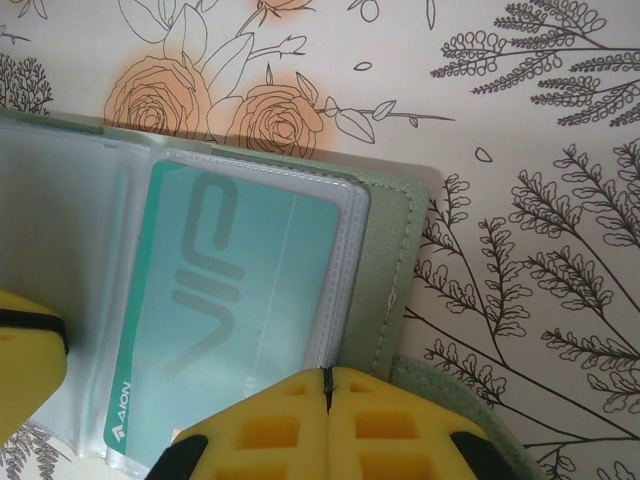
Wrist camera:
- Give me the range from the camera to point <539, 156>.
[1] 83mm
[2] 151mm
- [1] 83mm
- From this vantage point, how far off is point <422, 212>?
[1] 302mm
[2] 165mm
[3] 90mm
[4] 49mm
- [3] 90mm
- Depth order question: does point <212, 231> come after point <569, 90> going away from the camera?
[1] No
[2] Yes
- [2] Yes
